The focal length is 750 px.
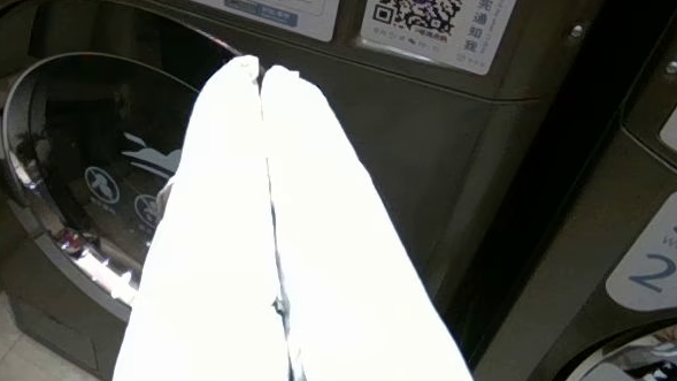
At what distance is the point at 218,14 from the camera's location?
2.068ft

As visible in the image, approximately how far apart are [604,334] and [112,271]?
0.597 meters

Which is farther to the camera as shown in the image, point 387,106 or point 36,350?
point 36,350

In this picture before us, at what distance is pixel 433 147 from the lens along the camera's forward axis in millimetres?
669

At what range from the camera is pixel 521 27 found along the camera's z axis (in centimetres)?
56.5

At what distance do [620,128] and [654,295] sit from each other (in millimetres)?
155

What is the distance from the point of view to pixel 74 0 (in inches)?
27.13

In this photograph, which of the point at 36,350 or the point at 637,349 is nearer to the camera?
the point at 637,349

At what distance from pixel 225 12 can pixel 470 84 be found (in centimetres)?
20.6

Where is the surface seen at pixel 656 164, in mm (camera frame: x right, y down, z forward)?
(226, -21, 605)

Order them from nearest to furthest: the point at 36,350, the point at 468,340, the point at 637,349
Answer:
the point at 637,349 → the point at 468,340 → the point at 36,350

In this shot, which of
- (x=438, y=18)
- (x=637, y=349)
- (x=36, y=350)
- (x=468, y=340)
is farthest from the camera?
(x=36, y=350)

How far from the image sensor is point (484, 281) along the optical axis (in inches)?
33.40

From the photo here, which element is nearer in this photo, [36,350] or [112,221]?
[112,221]

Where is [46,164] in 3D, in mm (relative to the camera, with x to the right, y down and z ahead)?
(-376, -33, 923)

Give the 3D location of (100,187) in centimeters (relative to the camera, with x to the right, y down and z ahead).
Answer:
(-29.2, -0.3, 89.2)

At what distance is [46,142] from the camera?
0.894m

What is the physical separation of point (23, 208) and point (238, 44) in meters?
0.503

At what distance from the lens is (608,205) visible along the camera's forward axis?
660 millimetres

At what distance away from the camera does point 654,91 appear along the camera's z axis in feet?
1.918

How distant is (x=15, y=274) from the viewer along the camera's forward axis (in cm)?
117.0

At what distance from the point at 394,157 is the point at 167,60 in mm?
231

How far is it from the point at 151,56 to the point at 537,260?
412 millimetres
